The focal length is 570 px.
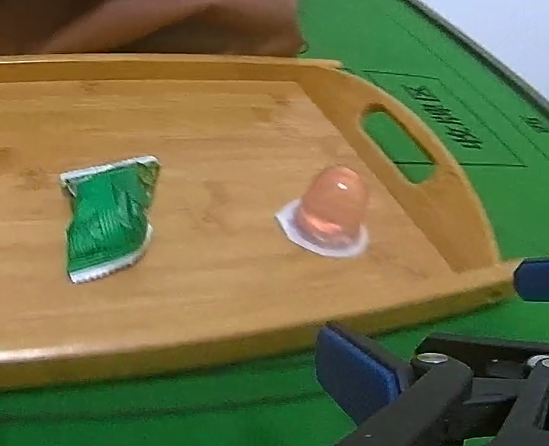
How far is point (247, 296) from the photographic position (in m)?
0.27

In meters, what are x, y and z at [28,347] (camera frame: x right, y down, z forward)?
(-0.086, 0.046, 0.188)

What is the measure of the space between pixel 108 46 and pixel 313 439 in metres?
0.30

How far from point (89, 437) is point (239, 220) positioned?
0.14 meters

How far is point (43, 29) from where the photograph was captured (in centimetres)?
36.2

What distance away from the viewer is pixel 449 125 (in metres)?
0.50

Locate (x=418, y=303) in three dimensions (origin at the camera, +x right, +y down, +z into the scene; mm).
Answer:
(70, 38, 265)

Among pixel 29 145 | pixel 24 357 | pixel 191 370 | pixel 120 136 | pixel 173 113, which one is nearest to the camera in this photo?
pixel 24 357

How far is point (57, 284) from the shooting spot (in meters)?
0.24

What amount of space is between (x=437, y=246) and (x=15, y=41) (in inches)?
12.26

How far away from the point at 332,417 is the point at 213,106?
239 mm

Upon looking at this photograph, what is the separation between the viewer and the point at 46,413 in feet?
0.65

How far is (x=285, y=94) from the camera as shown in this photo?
43.4 centimetres

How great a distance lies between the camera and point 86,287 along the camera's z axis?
24.2cm

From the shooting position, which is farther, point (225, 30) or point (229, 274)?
point (225, 30)

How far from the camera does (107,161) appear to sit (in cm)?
31.5

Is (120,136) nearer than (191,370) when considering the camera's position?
No

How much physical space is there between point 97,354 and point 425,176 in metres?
0.29

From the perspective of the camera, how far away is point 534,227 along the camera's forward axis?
0.40m

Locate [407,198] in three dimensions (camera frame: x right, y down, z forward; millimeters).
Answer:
(85, -14, 354)

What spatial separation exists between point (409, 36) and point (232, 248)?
19.85 inches

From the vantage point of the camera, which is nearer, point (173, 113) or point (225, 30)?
point (173, 113)

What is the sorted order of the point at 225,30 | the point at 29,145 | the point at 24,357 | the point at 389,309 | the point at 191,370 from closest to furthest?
the point at 24,357, the point at 191,370, the point at 389,309, the point at 29,145, the point at 225,30
